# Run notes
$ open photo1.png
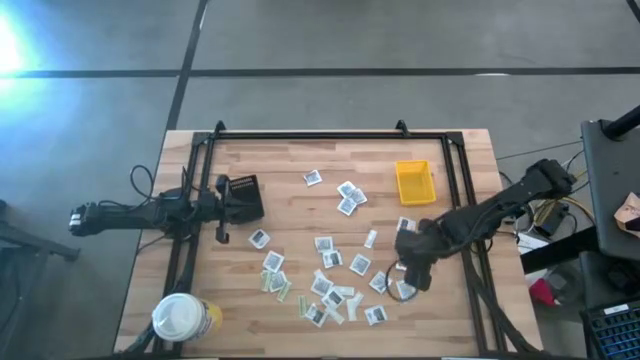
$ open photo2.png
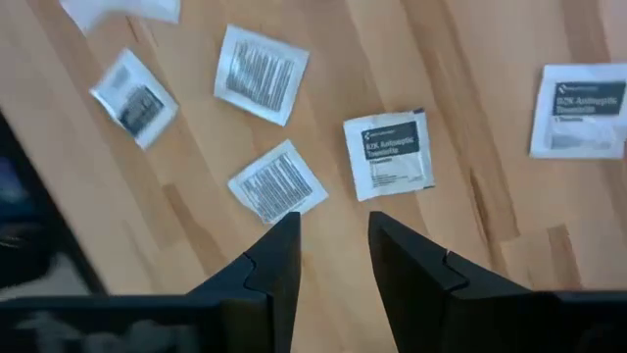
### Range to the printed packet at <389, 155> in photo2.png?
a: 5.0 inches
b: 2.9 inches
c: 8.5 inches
c

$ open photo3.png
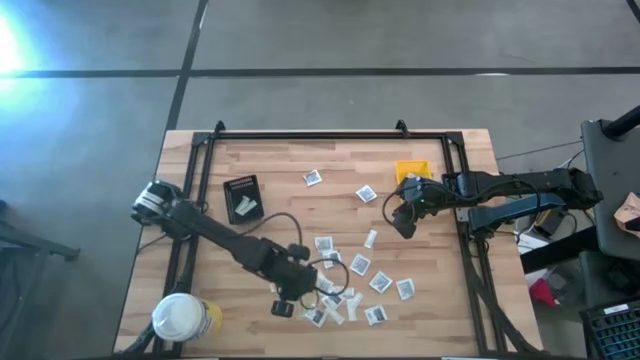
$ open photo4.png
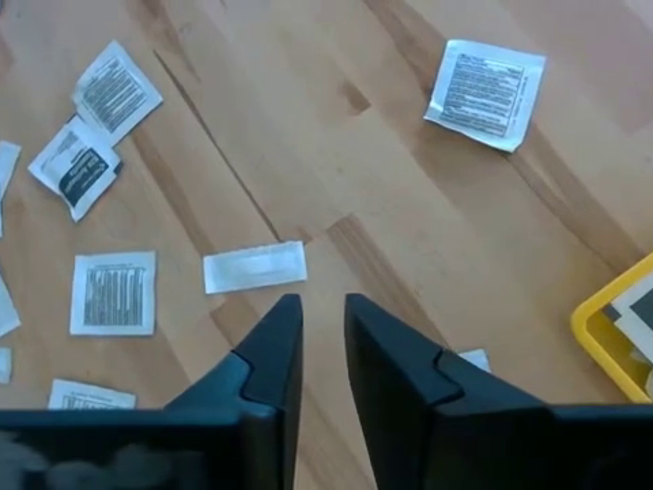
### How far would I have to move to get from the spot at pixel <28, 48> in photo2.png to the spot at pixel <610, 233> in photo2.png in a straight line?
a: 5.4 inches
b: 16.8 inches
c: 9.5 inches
b

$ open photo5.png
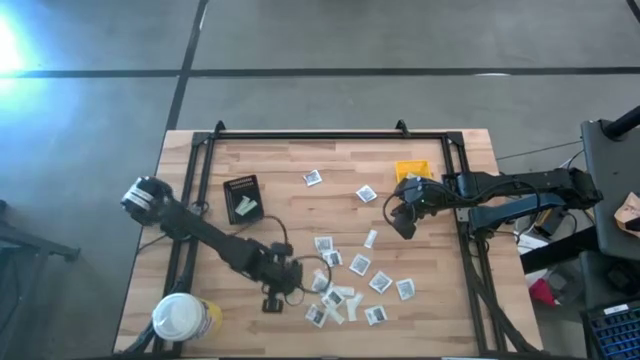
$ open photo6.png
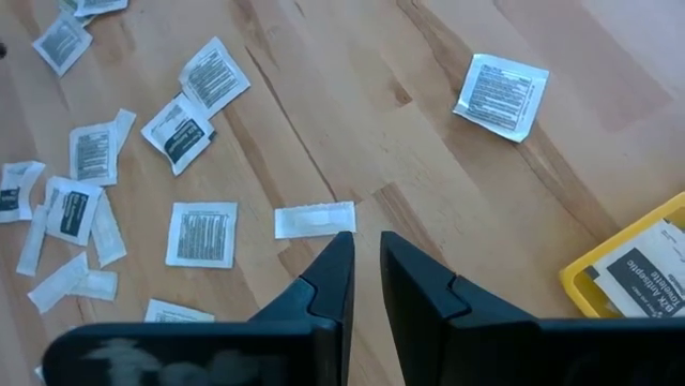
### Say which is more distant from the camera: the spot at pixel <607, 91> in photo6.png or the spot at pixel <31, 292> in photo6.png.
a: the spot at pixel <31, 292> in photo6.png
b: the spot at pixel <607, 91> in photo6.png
a

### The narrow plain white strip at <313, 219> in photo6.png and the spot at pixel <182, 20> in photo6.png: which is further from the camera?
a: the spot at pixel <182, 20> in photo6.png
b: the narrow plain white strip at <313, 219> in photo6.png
a

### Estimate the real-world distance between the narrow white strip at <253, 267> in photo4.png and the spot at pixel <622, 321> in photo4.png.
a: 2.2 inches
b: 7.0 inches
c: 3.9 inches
b

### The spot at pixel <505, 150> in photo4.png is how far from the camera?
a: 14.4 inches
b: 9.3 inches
b

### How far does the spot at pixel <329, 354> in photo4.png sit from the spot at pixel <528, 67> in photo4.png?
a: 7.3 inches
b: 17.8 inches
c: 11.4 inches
a

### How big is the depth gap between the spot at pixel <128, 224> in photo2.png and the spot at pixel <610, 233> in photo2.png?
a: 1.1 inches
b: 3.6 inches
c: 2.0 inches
c

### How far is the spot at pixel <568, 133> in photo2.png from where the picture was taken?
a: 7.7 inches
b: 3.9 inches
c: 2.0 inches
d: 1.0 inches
a

